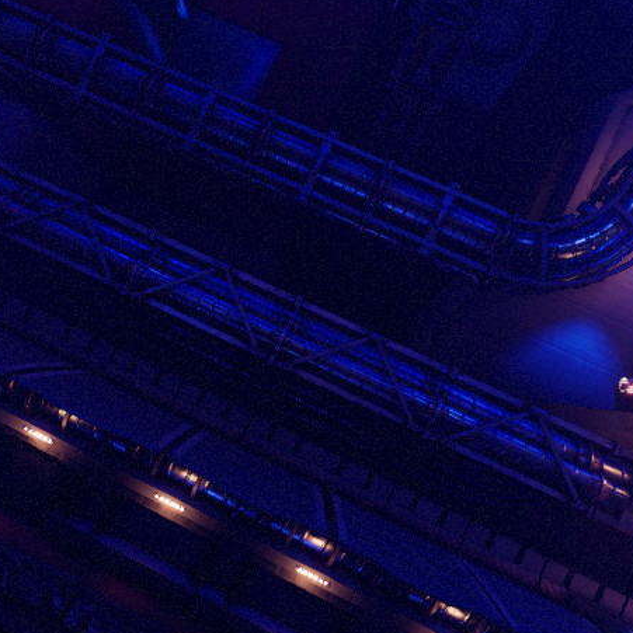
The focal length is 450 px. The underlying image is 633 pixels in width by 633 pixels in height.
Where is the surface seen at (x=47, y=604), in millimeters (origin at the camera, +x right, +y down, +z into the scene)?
(-6917, 7375, 10651)

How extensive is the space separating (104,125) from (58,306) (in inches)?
576

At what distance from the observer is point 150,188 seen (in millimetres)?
27210

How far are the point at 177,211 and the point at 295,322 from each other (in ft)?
51.3

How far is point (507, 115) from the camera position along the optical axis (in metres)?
48.8

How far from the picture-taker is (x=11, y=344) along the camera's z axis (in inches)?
489

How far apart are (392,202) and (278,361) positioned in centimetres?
829

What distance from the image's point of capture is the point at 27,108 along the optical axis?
1890 cm

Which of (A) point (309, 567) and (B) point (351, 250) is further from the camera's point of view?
(B) point (351, 250)

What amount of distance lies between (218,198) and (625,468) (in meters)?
23.3

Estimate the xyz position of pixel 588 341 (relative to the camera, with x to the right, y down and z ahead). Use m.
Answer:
(13.81, 1.35, 24.62)

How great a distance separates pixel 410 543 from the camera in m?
12.4

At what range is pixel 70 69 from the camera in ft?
59.2

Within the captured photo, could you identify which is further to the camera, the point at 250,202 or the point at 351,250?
the point at 351,250

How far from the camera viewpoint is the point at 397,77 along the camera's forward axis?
23222 mm

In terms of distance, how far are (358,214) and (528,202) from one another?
17.6 meters

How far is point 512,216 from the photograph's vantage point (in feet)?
57.7

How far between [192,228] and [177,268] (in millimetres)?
12751

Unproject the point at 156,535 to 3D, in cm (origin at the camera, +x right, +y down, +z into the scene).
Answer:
(-557, 757, 1482)

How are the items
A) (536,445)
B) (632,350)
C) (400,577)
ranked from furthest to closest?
1. (632,350)
2. (536,445)
3. (400,577)

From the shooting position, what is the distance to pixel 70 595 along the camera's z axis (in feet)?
37.1

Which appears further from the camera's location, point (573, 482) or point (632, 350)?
point (632, 350)

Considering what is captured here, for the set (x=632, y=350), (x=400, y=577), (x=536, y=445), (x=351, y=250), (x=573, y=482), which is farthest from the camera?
(x=351, y=250)
